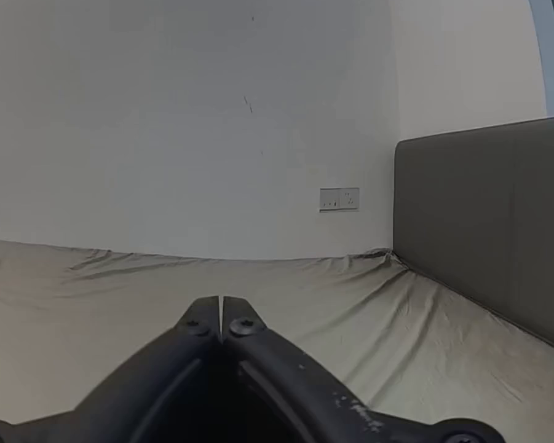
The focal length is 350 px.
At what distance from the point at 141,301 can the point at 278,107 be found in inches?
36.93

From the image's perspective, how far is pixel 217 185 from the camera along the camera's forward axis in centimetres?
142.5

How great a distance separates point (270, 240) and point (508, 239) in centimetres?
93.5

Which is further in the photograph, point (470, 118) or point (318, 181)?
point (318, 181)

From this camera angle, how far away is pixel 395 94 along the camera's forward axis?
57.61 inches

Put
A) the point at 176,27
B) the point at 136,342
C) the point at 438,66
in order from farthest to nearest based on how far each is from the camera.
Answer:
the point at 176,27 > the point at 438,66 > the point at 136,342

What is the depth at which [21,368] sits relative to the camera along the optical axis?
529 millimetres

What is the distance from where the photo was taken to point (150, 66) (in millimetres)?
1310

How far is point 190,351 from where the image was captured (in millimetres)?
82

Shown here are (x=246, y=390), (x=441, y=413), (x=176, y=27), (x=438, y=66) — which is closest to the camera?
(x=246, y=390)

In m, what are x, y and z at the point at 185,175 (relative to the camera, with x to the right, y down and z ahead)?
(-0.379, -0.186, 1.402)

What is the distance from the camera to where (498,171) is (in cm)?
81.7

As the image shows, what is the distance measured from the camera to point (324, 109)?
1433mm

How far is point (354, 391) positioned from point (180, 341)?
0.61m

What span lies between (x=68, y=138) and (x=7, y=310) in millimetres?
868

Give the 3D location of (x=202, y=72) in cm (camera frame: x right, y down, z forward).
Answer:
(-30.7, -62.3, 134.3)

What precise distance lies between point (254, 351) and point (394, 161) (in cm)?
154.7

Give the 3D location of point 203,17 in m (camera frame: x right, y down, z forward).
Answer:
(-0.306, -0.877, 1.303)

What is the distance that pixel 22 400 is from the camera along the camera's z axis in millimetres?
443

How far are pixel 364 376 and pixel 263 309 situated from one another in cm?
38.7

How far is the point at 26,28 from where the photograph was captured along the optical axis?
3.889ft

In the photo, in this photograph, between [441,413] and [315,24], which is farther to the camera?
[315,24]
